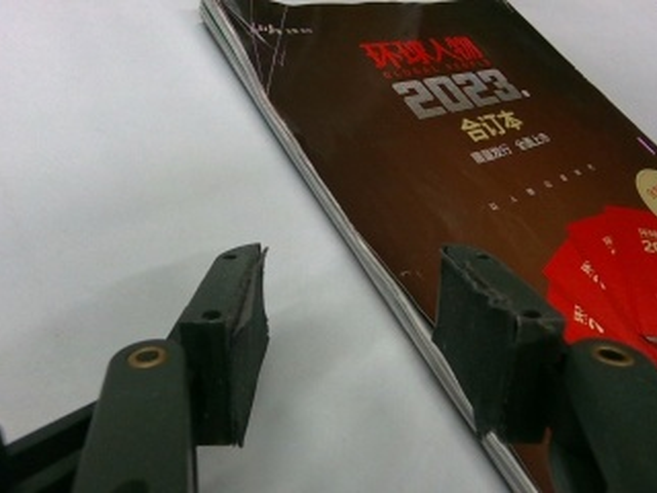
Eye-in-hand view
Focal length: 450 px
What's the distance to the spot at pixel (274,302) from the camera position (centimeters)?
Maybe 13.2 cm.

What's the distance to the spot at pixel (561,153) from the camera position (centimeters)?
Maybe 22.0 cm.

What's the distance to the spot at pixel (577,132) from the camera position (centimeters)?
Maybe 23.6 cm.

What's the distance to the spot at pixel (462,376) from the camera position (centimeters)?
Maybe 8.9 cm.

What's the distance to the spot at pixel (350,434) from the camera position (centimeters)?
Maybe 11.8 cm.

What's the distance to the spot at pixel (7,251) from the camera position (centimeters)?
Maybe 11.4 cm.

